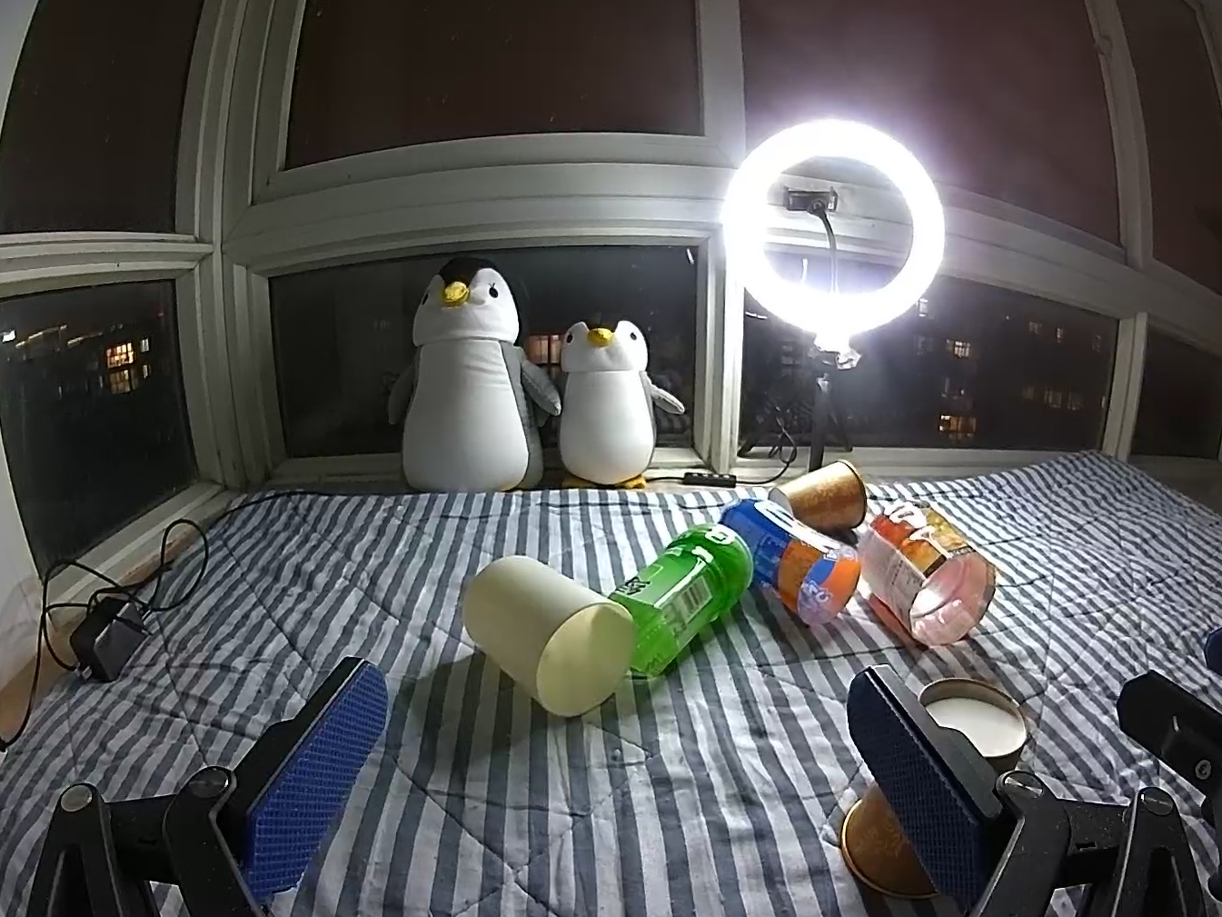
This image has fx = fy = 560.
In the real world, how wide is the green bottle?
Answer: Close to 2.2 inches.
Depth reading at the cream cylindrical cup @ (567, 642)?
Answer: The depth is 11.6 inches.
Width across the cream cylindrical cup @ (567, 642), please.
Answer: Close to 2.7 inches.
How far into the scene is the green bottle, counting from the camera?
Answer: Roughly 14.4 inches.
